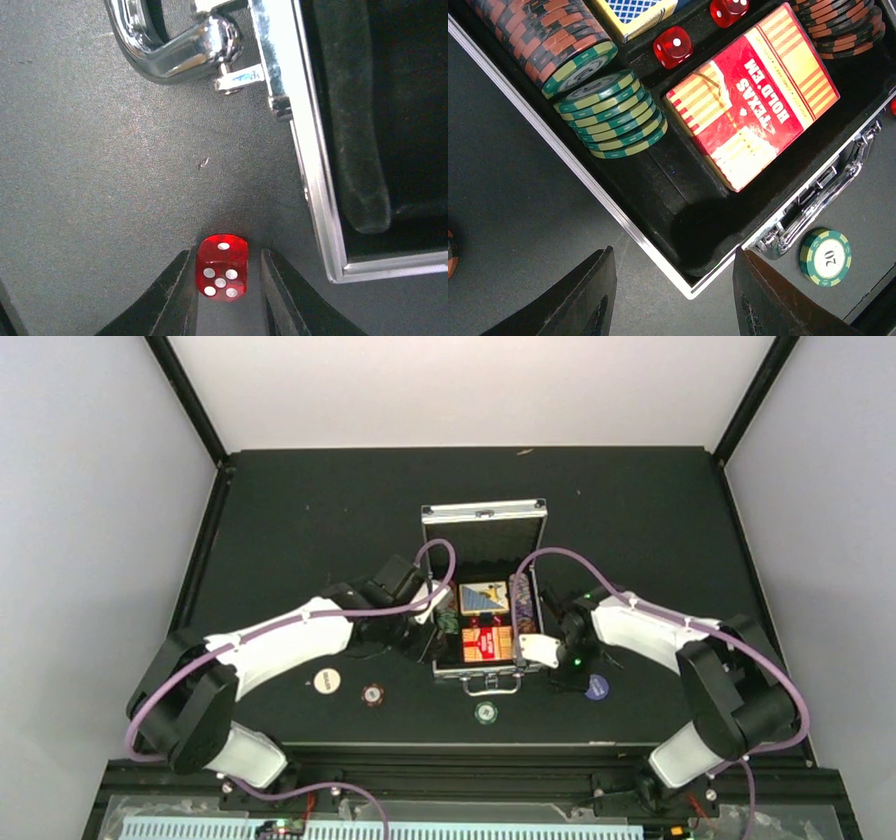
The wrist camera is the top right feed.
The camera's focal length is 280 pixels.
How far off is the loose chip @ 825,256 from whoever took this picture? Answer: 18.9 centimeters.
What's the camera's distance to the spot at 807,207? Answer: 18.5 centimeters.
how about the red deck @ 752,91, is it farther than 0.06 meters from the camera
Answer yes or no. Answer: Yes.
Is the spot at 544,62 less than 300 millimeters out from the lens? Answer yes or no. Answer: Yes.
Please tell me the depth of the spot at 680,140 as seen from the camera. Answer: 14.5 centimeters.
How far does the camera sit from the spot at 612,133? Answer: 11.4 centimeters.
